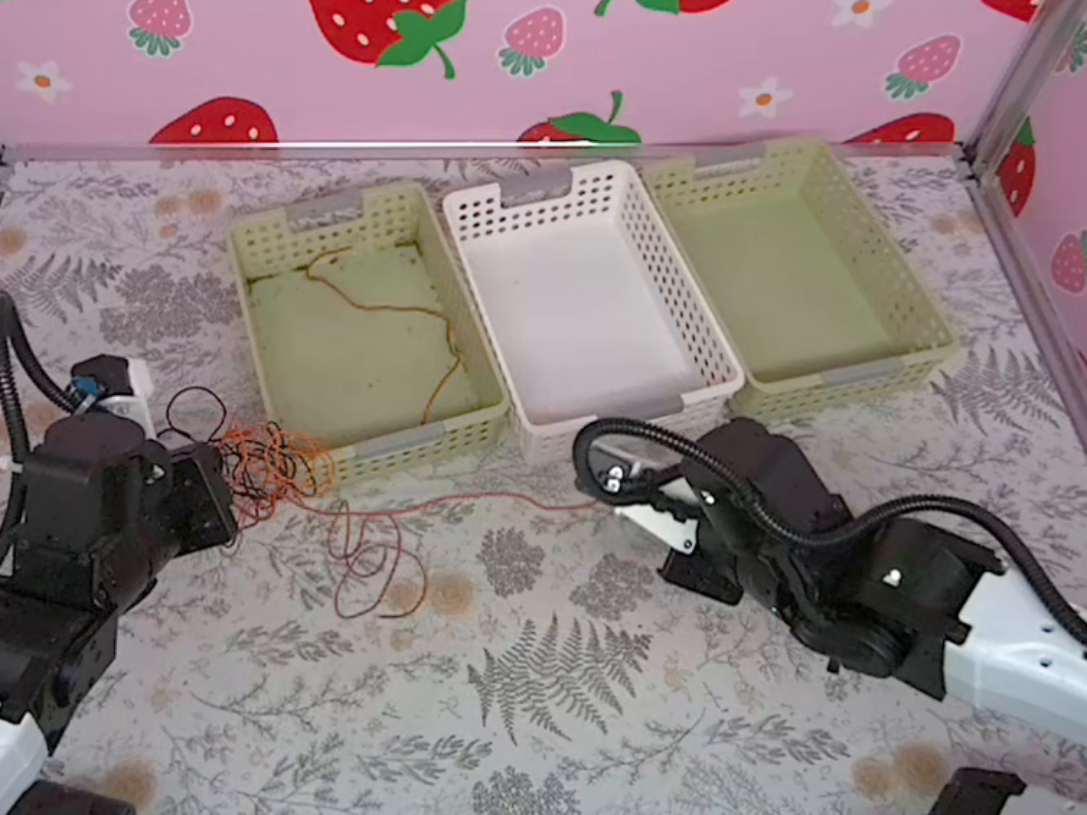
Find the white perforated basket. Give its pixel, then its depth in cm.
(586, 316), 108.1 cm
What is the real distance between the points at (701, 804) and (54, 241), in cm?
83.1
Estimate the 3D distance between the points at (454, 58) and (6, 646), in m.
0.800
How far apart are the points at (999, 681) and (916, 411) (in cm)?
52.8
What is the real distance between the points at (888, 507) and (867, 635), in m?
0.086
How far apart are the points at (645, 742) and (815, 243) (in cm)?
57.0
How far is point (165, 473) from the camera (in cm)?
70.6
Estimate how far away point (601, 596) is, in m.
0.903
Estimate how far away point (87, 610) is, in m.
0.589
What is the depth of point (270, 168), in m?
1.223
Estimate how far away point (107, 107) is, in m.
1.225
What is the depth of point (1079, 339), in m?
1.121
